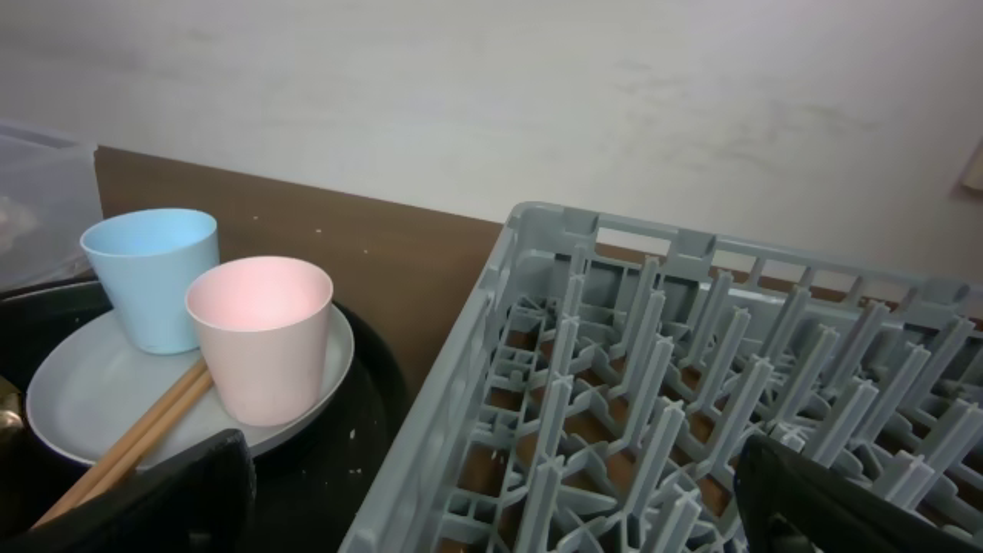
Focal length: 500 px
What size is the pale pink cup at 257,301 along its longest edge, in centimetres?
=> 10.1 centimetres
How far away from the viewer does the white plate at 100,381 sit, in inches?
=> 12.7 inches
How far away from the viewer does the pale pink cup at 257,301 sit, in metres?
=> 0.314 metres
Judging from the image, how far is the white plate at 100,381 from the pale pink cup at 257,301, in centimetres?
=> 11.9 centimetres
